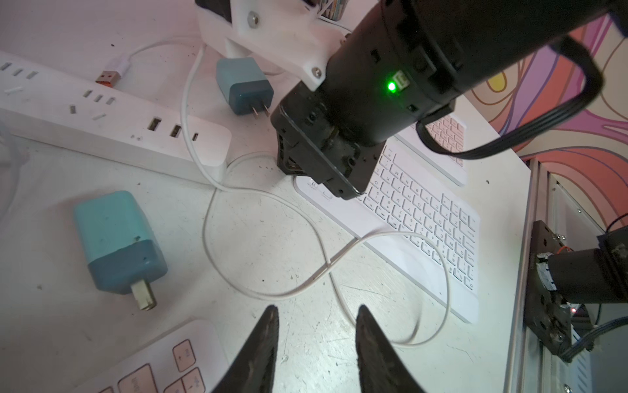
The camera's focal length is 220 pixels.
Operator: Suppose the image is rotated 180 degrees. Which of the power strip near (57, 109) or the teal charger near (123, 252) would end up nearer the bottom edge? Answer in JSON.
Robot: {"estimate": "the power strip"}
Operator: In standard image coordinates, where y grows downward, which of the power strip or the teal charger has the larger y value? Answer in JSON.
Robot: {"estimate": "the teal charger"}
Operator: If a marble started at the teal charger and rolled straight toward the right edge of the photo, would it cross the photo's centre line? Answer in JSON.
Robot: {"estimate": "yes"}
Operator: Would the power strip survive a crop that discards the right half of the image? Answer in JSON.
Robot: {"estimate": "yes"}
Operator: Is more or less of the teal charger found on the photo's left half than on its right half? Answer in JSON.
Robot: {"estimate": "more"}
